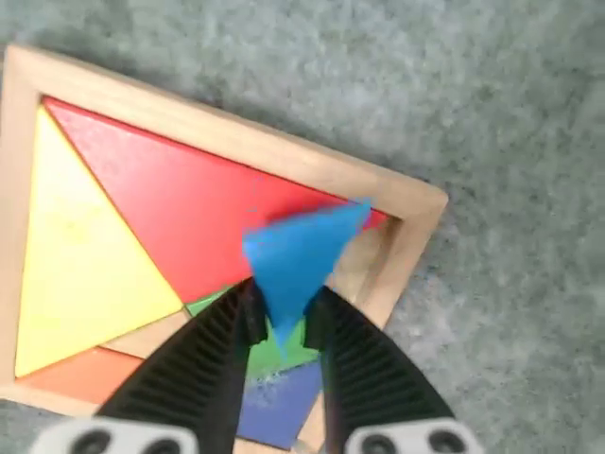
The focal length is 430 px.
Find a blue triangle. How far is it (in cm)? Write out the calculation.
Position in the image: (300, 255)
Edge pixels: (252, 230), (326, 277)
Apparent size = sqrt((326 - 252)^2 + (277 - 230)^2) = 88 px
Real size ≈ 2.4 cm
Depth = focal length * real size / apparent size = 430 * 2.4 / 88 = 11.7 cm
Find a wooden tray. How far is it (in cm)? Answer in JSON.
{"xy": [416, 203], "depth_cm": 11.9}
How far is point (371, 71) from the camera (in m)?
0.116
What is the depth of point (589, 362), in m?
0.150
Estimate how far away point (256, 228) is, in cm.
12.3
